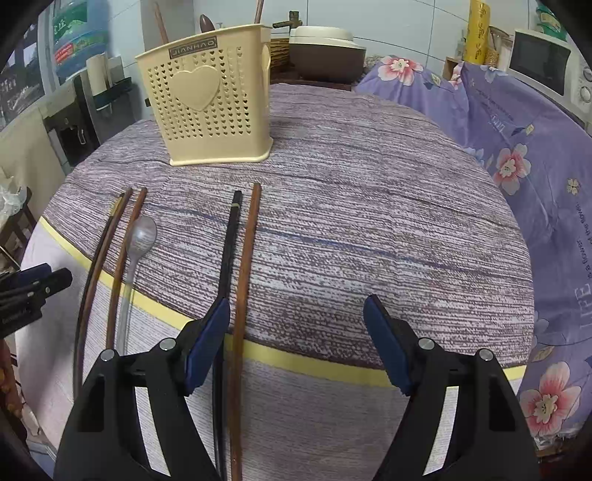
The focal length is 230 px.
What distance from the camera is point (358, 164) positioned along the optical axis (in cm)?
24.3

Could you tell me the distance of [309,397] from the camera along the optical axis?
0.104m

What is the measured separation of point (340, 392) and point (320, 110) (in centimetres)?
40.3

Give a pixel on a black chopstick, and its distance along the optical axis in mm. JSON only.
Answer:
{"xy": [229, 252], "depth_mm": 166}

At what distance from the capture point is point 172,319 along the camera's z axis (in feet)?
0.430

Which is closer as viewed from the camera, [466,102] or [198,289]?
[198,289]

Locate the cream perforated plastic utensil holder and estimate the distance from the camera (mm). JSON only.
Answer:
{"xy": [207, 107], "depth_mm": 194}

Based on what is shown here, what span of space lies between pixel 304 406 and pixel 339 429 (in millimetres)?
25

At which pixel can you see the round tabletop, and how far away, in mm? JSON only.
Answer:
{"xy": [370, 221], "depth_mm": 187}

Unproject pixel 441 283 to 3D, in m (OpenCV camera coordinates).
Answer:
(0.111, 0.034, 0.147)

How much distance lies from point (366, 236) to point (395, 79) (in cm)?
61.9

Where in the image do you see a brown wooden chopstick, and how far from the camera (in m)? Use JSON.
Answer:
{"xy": [123, 259], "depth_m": 0.160}

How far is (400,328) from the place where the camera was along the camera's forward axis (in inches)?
3.22

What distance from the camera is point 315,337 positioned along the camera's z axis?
0.127 metres

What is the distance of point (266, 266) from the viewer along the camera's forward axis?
16.0cm

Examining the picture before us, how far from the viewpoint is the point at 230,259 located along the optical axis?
16.2 centimetres

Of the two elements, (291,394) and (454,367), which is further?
(291,394)

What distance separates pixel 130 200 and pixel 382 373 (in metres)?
0.292

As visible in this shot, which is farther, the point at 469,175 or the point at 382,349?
the point at 469,175

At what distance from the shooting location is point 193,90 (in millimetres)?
175

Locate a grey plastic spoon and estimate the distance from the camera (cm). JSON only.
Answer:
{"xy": [142, 235], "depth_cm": 16.2}

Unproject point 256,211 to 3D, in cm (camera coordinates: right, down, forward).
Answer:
(-3.4, -2.4, 19.2)
